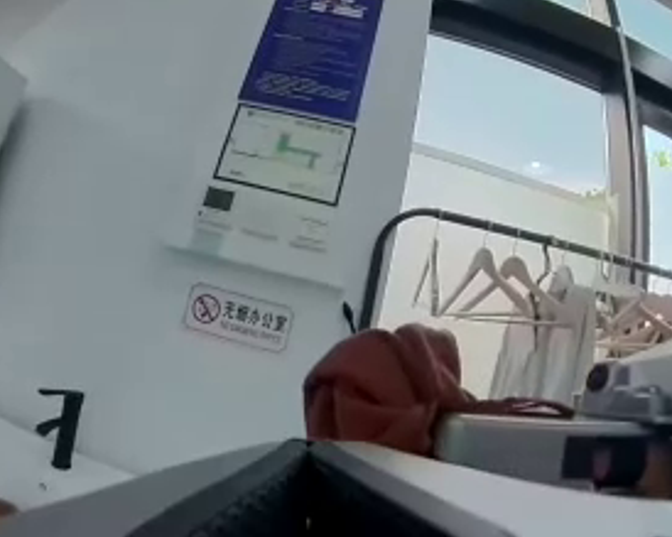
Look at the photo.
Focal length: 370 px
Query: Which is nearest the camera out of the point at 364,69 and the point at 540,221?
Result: the point at 364,69
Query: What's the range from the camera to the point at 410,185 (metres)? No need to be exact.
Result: about 1.23m
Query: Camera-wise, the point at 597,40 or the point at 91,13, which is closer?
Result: the point at 91,13
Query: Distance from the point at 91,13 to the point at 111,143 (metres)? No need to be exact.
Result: about 0.54m
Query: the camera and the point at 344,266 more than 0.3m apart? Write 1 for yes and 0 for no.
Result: 1
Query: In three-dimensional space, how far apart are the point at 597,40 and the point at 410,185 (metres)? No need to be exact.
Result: about 1.14m
